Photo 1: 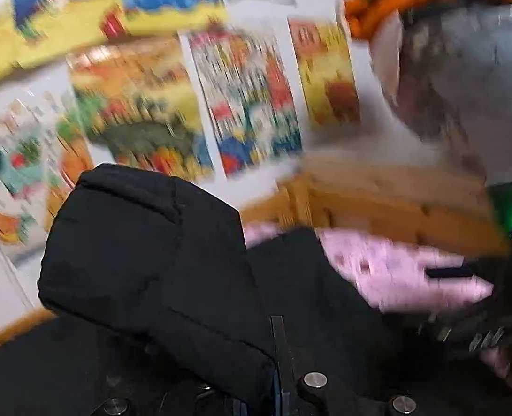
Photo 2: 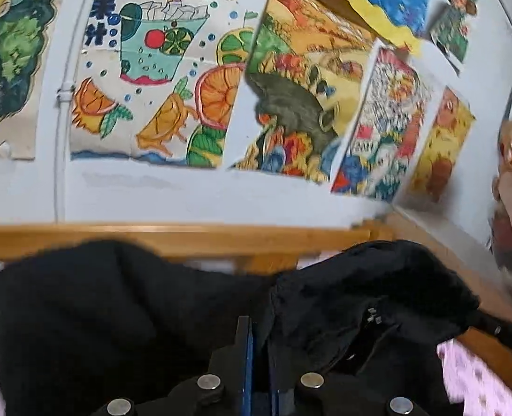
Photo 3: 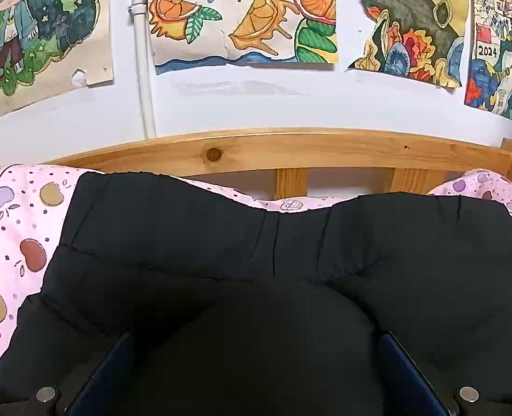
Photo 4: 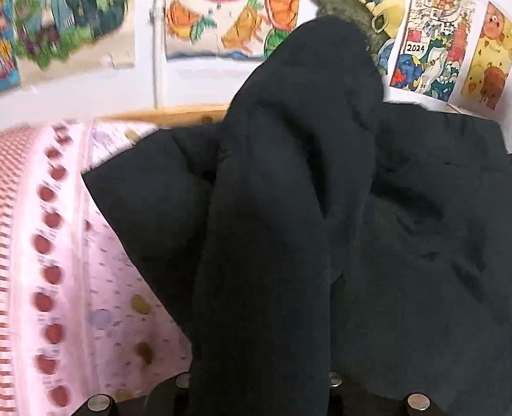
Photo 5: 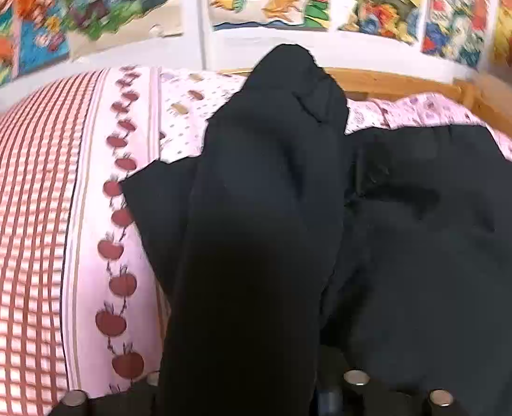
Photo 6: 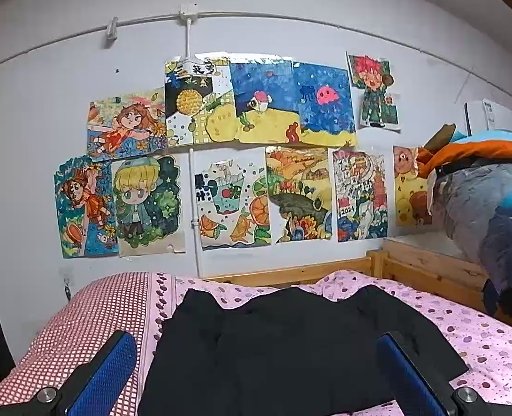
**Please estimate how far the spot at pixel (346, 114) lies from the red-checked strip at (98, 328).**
114.4 centimetres

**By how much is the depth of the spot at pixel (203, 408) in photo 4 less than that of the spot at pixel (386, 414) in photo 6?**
22.6 centimetres

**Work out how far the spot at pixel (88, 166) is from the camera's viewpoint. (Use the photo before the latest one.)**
19.9 centimetres

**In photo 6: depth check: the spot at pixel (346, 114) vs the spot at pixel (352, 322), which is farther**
the spot at pixel (346, 114)

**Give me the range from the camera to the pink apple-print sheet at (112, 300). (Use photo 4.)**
20.5 centimetres

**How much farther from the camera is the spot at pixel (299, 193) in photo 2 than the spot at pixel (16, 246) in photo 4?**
44.8 centimetres

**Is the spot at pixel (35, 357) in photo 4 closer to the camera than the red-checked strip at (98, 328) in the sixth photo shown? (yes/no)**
yes

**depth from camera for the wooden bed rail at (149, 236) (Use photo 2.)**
44.3 centimetres

